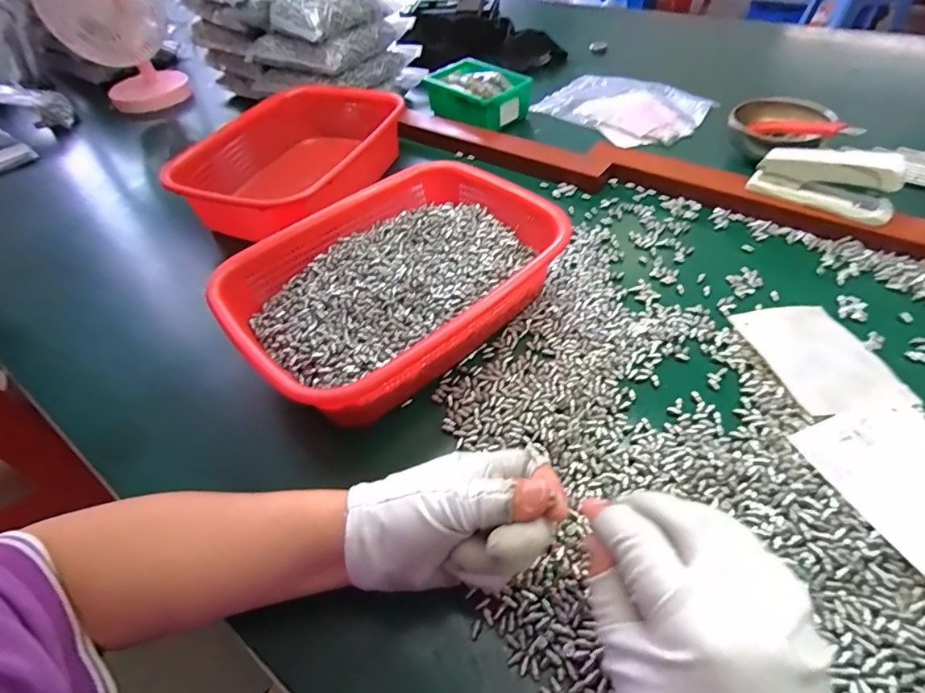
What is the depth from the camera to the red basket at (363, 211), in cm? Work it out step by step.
Edge pixels: (255, 370), (528, 190)
Real size across the view ~ 30.3 cm
Apparent size = sqrt((528 - 255)**2 + (370 - 190)**2) = 327 px
Focal length ~ 450 px
Depth = focal length * real size / apparent size = 450 * 30.3 / 327 = 41.7 cm
